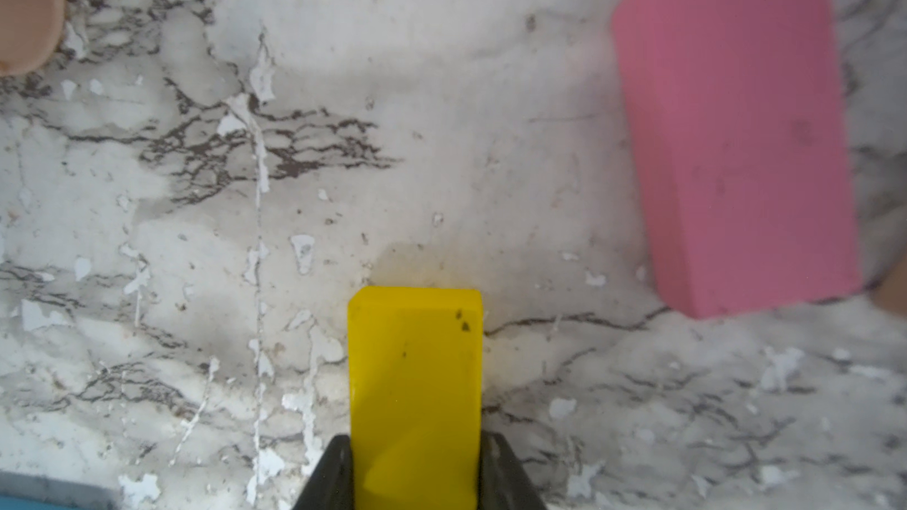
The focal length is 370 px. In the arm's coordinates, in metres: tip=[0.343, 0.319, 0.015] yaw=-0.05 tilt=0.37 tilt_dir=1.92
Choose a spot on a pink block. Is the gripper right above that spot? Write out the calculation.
Pink block: at (736, 130)
Where the gripper would land: (409, 460)
Offset right in the image ≈ 0.061 m
Offset up in the image ≈ 0.073 m
Image right, in the arm's axes = (cos(yaw), sin(yaw)) = (cos(-0.05), sin(-0.05)) = (0.999, -0.050)
Image up, in the arm's axes = (-sin(yaw), cos(yaw)) = (0.050, 0.999)
Move = offset right × image right + offset up × image up = 0.061 × (0.999, -0.050) + 0.073 × (0.050, 0.999) = (0.065, 0.070) m
Goal = tip + move = (0.343, 0.319) + (0.065, 0.070) = (0.408, 0.389) m
Distance to move = √(0.065² + 0.070²) = 0.096 m
Lined up (within 0.02 m)? 0.096 ≥ 0.02, so no
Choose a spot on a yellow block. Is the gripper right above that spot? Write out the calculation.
Yellow block: at (415, 378)
Where the gripper would land: (409, 460)
Offset right in the image ≈ 0.003 m
Offset up in the image ≈ 0.025 m
Image right, in the arm's axes = (cos(yaw), sin(yaw)) = (cos(-0.05), sin(-0.05)) = (0.999, -0.050)
Image up, in the arm's axes = (-sin(yaw), cos(yaw)) = (0.050, 0.999)
Move = offset right × image right + offset up × image up = 0.003 × (0.999, -0.050) + 0.025 × (0.050, 0.999) = (0.004, 0.025) m
Goal = tip + move = (0.343, 0.319) + (0.004, 0.025) = (0.347, 0.344) m
Distance to move = √(0.004² + 0.025²) = 0.025 m
Lined up (within 0.02 m)? 0.025 ≥ 0.02, so no
